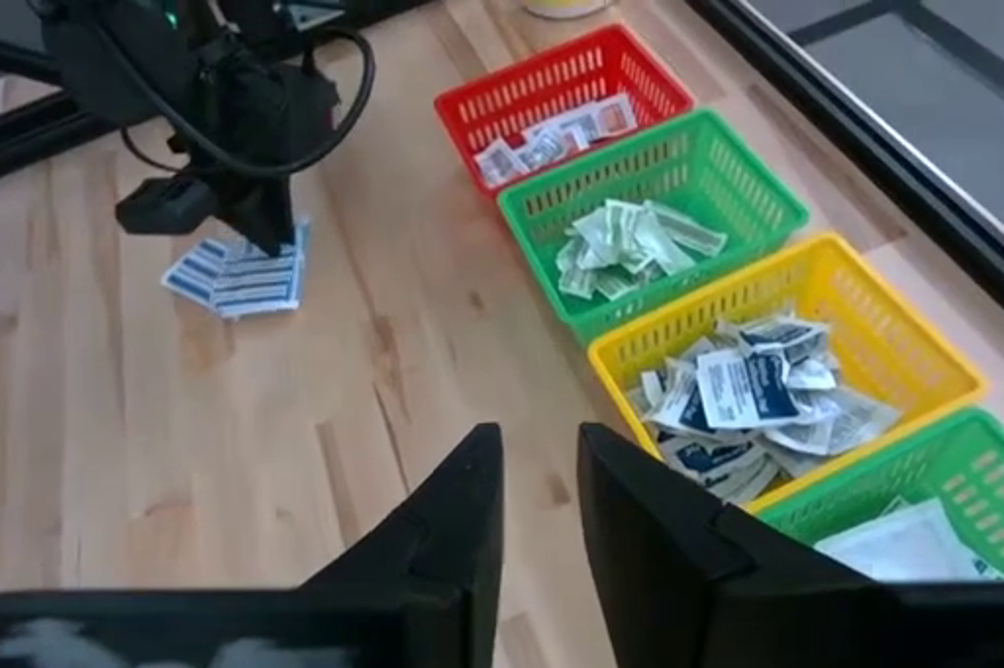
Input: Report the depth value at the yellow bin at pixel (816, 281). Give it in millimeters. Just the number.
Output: 358
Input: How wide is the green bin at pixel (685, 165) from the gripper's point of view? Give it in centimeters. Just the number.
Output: 15.4
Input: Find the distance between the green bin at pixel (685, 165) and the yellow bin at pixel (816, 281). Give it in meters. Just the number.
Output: 0.126
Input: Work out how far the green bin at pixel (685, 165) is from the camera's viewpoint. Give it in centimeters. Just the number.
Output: 43.4
